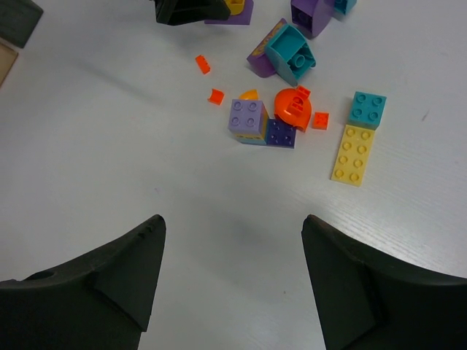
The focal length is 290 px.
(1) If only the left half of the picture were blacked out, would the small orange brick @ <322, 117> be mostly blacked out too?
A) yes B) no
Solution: B
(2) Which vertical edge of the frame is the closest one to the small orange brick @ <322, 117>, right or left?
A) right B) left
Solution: A
